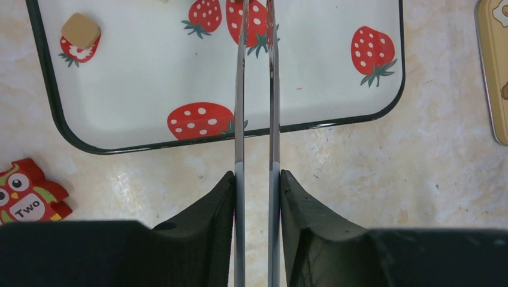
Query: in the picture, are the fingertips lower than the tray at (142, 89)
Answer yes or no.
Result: yes
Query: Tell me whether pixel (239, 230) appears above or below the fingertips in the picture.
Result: below
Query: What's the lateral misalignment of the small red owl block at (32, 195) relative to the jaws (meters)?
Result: 0.215m to the left
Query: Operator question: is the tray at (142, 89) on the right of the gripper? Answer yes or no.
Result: no
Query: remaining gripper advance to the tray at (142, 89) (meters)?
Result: around 0.127m
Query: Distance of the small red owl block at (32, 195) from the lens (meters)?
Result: around 0.244m
